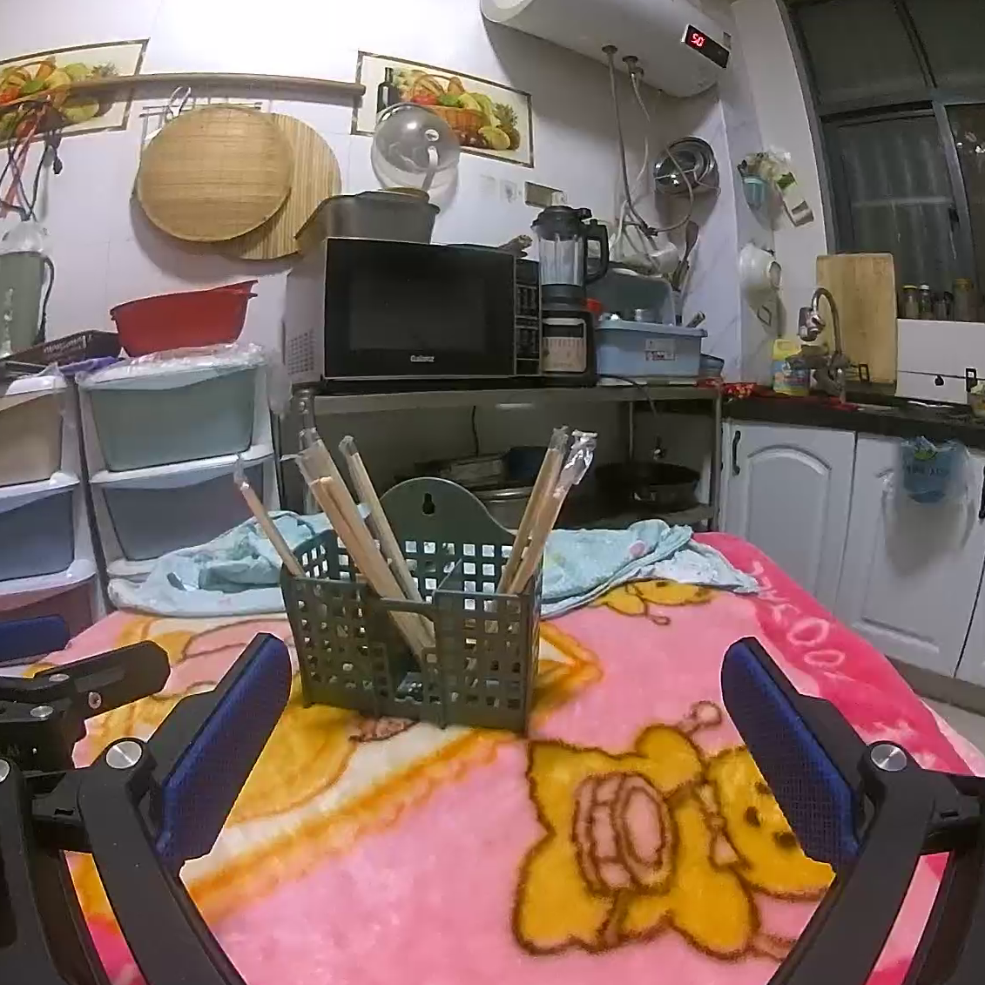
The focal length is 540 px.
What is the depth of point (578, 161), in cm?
151.6
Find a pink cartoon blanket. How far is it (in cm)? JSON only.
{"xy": [604, 883], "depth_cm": 21.0}
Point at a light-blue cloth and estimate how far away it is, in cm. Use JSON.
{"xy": [222, 576], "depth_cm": 56.1}
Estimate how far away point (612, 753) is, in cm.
31.4
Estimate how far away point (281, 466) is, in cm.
96.6
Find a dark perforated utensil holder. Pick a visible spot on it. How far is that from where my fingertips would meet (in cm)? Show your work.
Where the fingertips would meet: pixel (509, 642), depth ≈ 12.9 cm
Dark perforated utensil holder: pixel (474, 678), depth ≈ 34.3 cm
Forward = object depth - fingertip depth = 34.3 - 12.9 = 21.4 cm
Right of the fingertips ≈ -2.2 cm
Down from the fingertips ≈ 8.6 cm
Total distance = √(forward² + right² + down²) = √(21.4² + (-2.2)² + 8.6²) = 23.2 cm
